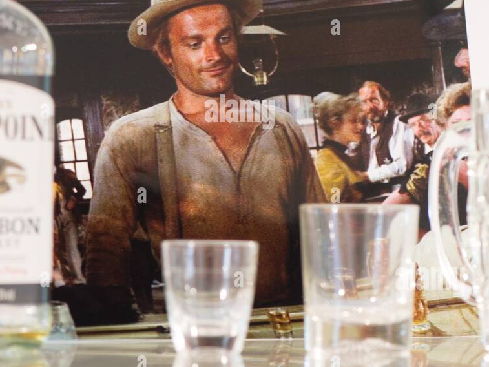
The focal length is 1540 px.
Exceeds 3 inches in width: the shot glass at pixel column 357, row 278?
no
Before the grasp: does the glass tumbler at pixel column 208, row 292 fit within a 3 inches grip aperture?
yes
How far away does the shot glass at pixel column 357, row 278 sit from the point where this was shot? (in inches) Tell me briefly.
28.5 inches or so.
